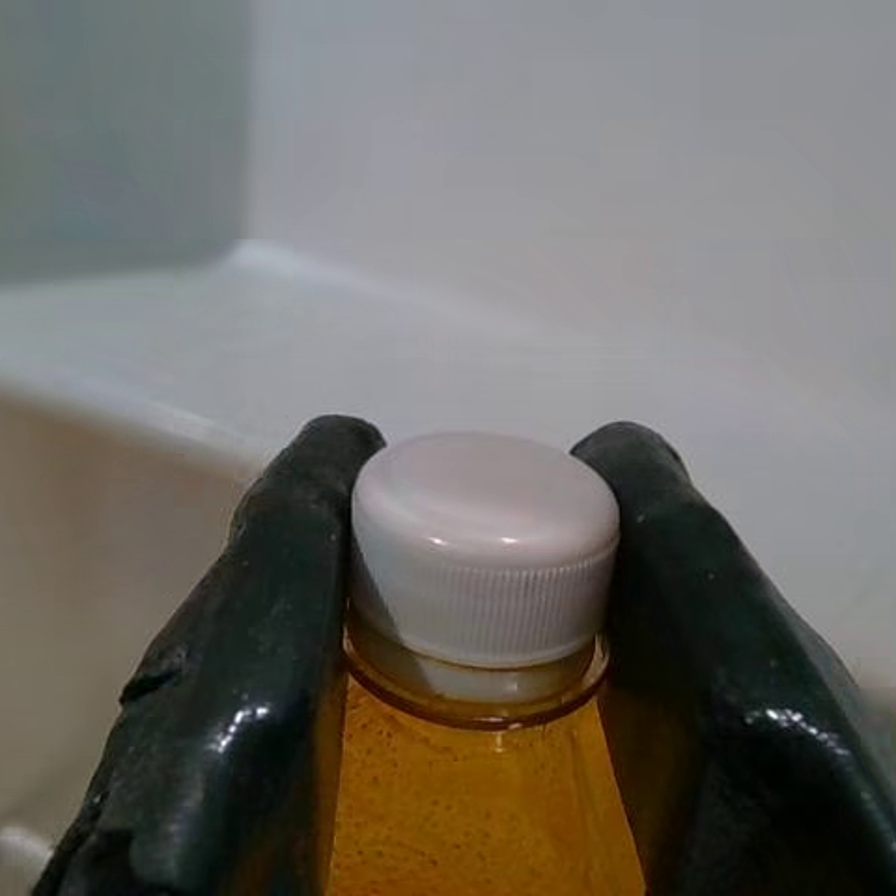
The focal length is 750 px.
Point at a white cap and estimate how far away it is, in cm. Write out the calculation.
Location: (484, 532)
Endpoints: (355, 551), (613, 551)
Span in pixels = 613 − 355 = 258 px
True span ≈ 2.5 cm
Distance = focal length × true span ÷ span in pixels = 750 × 2.5 ÷ 258 = 7.3 cm
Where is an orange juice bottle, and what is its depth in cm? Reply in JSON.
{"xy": [476, 792], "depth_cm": 7.6}
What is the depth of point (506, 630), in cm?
7.0
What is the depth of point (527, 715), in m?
0.07
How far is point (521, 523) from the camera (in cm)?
7.2
